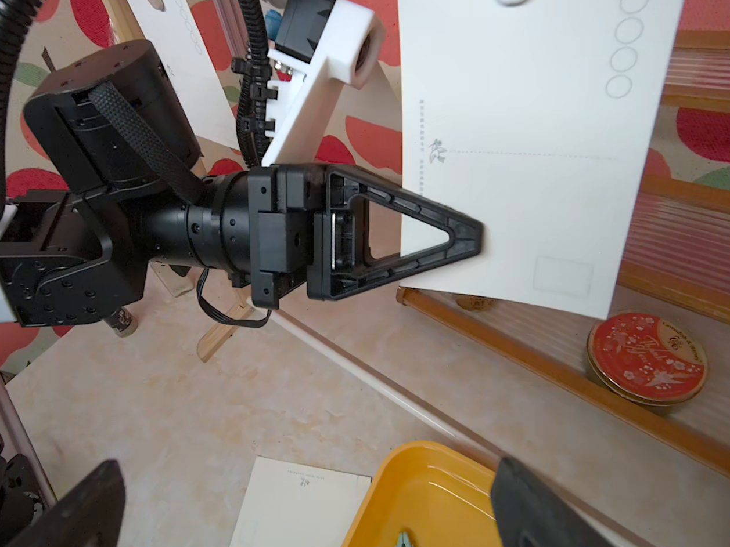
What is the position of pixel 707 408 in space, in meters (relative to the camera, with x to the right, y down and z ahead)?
(0.343, 0.128, 0.467)

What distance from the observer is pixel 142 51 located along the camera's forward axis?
0.569 ft

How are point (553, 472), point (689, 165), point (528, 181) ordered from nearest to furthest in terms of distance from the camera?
1. point (528, 181)
2. point (553, 472)
3. point (689, 165)

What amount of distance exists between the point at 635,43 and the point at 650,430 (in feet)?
1.31

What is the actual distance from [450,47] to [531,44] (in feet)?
0.10

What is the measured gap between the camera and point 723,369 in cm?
48.9

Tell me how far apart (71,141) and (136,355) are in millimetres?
525

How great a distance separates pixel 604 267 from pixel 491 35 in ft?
0.34

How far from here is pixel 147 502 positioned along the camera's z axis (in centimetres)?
45.4

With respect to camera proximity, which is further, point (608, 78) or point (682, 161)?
point (682, 161)

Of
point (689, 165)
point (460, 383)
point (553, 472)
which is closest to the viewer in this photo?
point (553, 472)

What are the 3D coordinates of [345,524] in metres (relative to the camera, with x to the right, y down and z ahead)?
(-0.025, 0.249, 0.426)

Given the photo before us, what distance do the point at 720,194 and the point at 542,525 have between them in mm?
484

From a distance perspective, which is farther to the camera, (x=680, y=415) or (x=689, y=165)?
(x=689, y=165)

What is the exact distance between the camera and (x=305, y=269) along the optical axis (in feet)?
0.67

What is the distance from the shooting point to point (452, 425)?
482mm

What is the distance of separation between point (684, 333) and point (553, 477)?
0.649 feet

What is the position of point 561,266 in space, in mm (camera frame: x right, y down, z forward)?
(86, -4, 193)

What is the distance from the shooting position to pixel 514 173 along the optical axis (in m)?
0.19

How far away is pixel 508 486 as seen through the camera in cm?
9.3

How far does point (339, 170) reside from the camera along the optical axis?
19.0cm

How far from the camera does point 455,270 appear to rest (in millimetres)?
208

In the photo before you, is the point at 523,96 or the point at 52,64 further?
the point at 52,64
